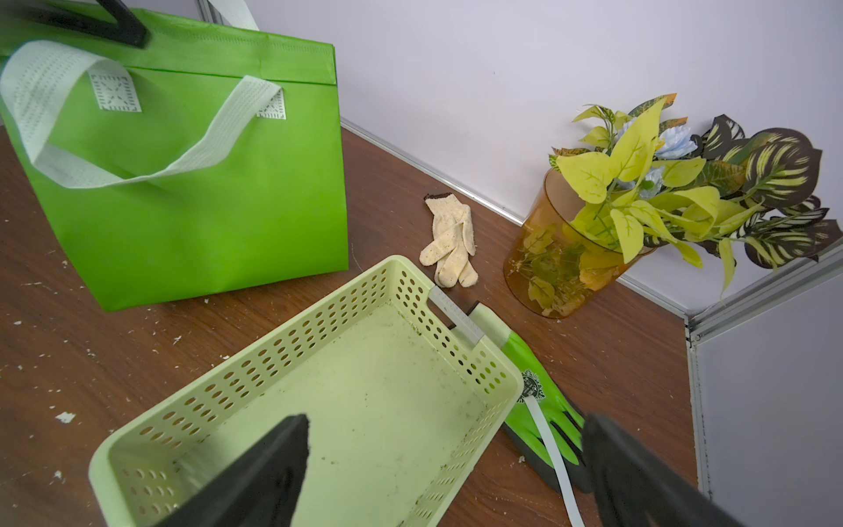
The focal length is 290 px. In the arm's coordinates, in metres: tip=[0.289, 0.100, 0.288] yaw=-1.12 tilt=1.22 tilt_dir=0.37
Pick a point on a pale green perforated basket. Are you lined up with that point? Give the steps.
Pale green perforated basket: pixel (405, 398)
Going straight down, the gripper lands at: (374, 516)
Gap right in the picture: about 0.023 m
Gap up in the picture: about 0.107 m
Picture right, in the arm's axes = (cos(yaw), sin(yaw)) = (cos(-1.12), sin(-1.12)) = (0.436, -0.900)
Picture up, in the arm's axes = (-sin(yaw), cos(yaw)) = (0.900, 0.436)
Move = gap right * picture right + gap up * picture up = 0.023 * (0.436, -0.900) + 0.107 * (0.900, 0.436) = (0.106, 0.026) m
Target = tip + move = (0.289, 0.100) + (0.106, 0.026) = (0.395, 0.126) m
Length of the move = sqrt(0.106^2 + 0.026^2) = 0.109 m
Lined up (within 0.02 m)? 0.109 >= 0.02, so no
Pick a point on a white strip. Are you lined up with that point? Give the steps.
White strip: pixel (531, 401)
Going straight down, the gripper lands at: (374, 516)
Gap right in the picture: about 0.178 m
Gap up in the picture: about 0.107 m
Picture right, in the arm's axes = (cos(yaw), sin(yaw)) = (cos(-1.12), sin(-1.12)) = (0.436, -0.900)
Picture up, in the arm's axes = (-sin(yaw), cos(yaw)) = (0.900, 0.436)
Move = gap right * picture right + gap up * picture up = 0.178 * (0.436, -0.900) + 0.107 * (0.900, 0.436) = (0.174, -0.114) m
Target = tip + move = (0.289, 0.100) + (0.174, -0.114) = (0.463, -0.014) m
Length of the move = sqrt(0.174^2 + (-0.114)^2) = 0.208 m
Lined up (within 0.02 m)? 0.208 >= 0.02, so no
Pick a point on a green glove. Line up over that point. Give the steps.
Green glove: pixel (563, 416)
Going straight down, the gripper lands at: (374, 516)
Gap right in the picture: about 0.223 m
Gap up in the picture: about 0.099 m
Picture right, in the arm's axes = (cos(yaw), sin(yaw)) = (cos(-1.12), sin(-1.12)) = (0.436, -0.900)
Picture up, in the arm's axes = (-sin(yaw), cos(yaw)) = (0.900, 0.436)
Move = gap right * picture right + gap up * picture up = 0.223 * (0.436, -0.900) + 0.099 * (0.900, 0.436) = (0.186, -0.158) m
Target = tip + move = (0.289, 0.100) + (0.186, -0.158) = (0.475, -0.058) m
Length of the move = sqrt(0.186^2 + (-0.158)^2) = 0.244 m
Lined up to begin with (within 0.02 m)? 0.244 >= 0.02, so no
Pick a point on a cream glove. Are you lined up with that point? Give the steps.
Cream glove: pixel (449, 249)
Going straight down, the gripper lands at: (374, 516)
Gap right in the picture: about 0.078 m
Gap up in the picture: about 0.332 m
Picture right, in the arm's axes = (cos(yaw), sin(yaw)) = (cos(-1.12), sin(-1.12)) = (0.436, -0.900)
Picture up, in the arm's axes = (-sin(yaw), cos(yaw)) = (0.900, 0.436)
Move = gap right * picture right + gap up * picture up = 0.078 * (0.436, -0.900) + 0.332 * (0.900, 0.436) = (0.333, 0.075) m
Target = tip + move = (0.289, 0.100) + (0.333, 0.075) = (0.622, 0.175) m
Length of the move = sqrt(0.333^2 + 0.075^2) = 0.341 m
Lined up (within 0.02 m)? 0.341 >= 0.02, so no
